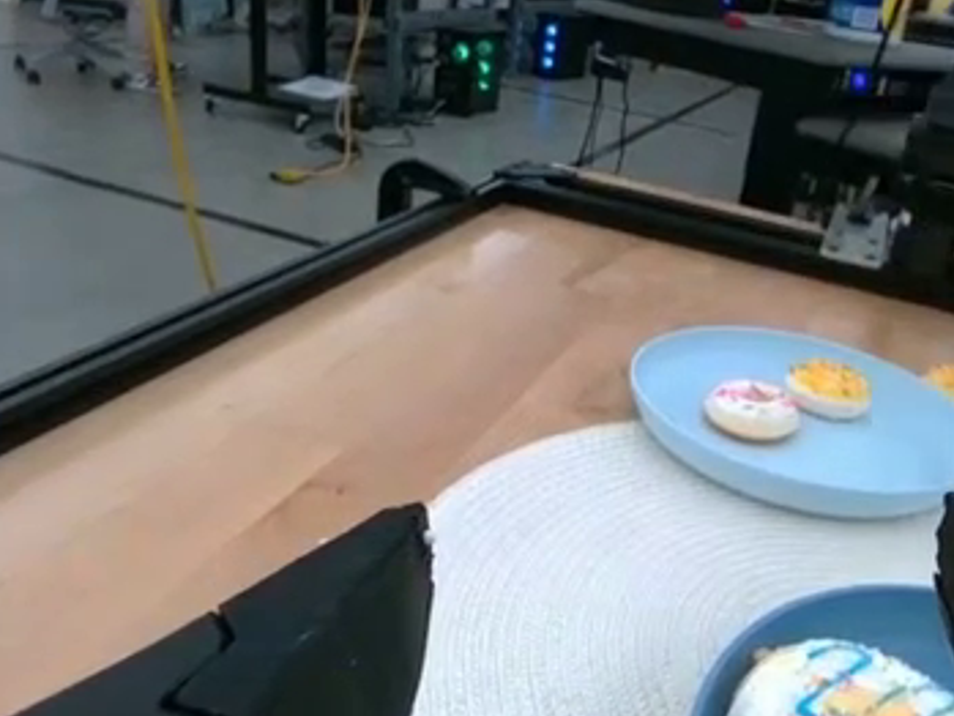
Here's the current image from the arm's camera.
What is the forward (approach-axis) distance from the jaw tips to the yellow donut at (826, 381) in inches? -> Approximately 14.4 inches.
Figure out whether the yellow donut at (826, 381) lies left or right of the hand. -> Right.
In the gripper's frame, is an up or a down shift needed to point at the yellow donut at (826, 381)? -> Down.
